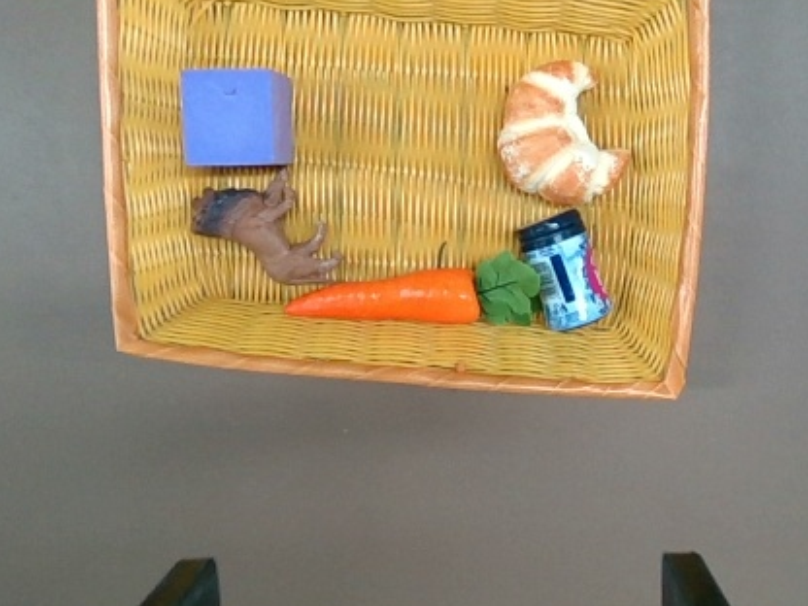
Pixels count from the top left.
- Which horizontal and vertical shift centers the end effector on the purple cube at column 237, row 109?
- Left by 0.154 metres; up by 0.140 metres.
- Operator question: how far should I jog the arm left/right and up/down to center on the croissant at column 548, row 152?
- Right by 0.051 metres; up by 0.113 metres.
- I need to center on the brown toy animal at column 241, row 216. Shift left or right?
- Left.
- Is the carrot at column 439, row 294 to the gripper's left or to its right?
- Left.
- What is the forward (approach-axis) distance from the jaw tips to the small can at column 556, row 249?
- About 0.364 metres.
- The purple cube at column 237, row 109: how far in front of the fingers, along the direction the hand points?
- About 0.347 metres.
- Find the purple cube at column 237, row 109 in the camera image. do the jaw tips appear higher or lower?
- Lower.
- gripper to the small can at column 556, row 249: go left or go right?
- Right.
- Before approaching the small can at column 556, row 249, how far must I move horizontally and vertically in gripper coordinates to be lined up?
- Right by 0.057 metres; up by 0.048 metres.
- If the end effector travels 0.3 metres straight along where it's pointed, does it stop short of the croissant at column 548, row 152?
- Yes.
